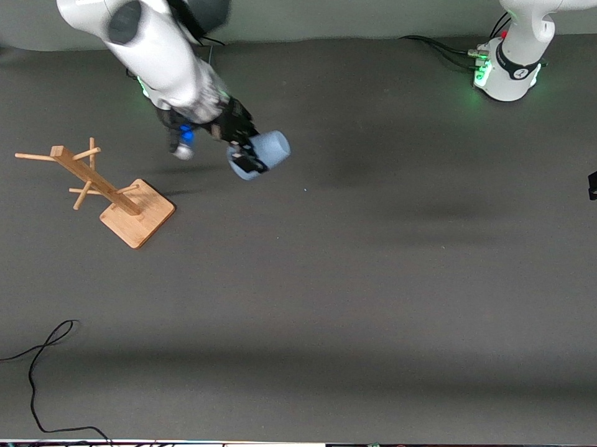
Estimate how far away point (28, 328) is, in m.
1.049
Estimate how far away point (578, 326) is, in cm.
98.8
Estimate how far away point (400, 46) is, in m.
1.315
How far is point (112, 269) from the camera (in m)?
1.091
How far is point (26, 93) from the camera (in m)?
1.325
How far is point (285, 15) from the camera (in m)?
1.260
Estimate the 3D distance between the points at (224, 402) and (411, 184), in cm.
74.5
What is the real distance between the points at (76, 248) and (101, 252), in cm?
7.4
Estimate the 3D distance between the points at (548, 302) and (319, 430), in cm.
64.2
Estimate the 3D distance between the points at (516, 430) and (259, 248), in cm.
75.6
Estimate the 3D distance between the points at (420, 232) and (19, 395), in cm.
108.0
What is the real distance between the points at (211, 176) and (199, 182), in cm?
3.8
